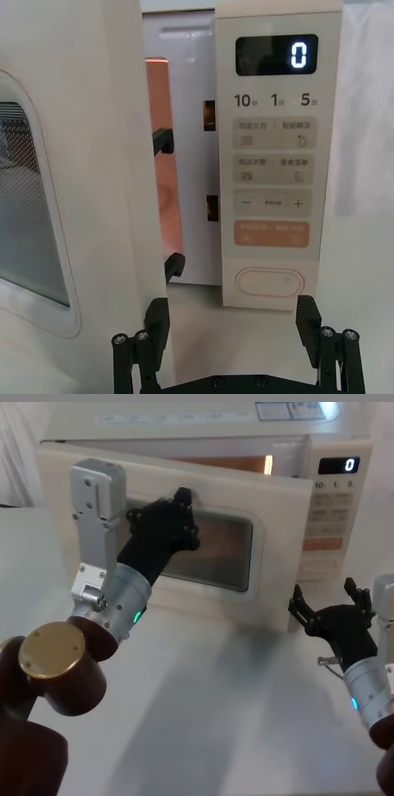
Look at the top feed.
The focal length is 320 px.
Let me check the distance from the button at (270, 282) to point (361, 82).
about 40.3 cm
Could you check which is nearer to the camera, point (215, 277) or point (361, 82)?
point (215, 277)
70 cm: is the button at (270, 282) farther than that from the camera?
no
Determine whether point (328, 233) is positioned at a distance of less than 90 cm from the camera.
yes
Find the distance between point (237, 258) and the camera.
about 26.6 cm
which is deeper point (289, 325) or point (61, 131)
point (289, 325)
